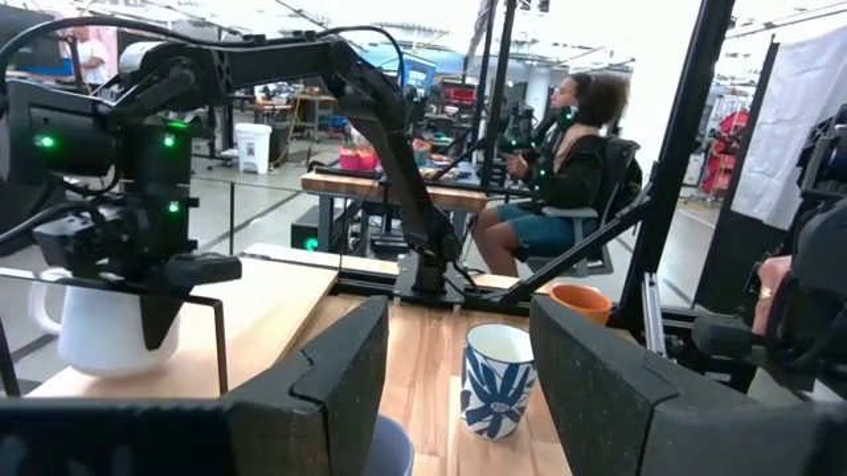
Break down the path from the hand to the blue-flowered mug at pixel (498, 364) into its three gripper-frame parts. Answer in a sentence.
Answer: The three-part move needed to put the fingertips on the blue-flowered mug at pixel (498, 364) is 6.2 cm to the right, 21.3 cm down and 27.3 cm forward.
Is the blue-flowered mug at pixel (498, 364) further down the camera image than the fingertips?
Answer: Yes.
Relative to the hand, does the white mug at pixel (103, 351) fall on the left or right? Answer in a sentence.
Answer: With respect to the fingers, the white mug at pixel (103, 351) is located on the left.
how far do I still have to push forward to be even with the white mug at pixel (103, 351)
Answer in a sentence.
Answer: To be level with the white mug at pixel (103, 351), the gripper must still advance 23.2 cm.
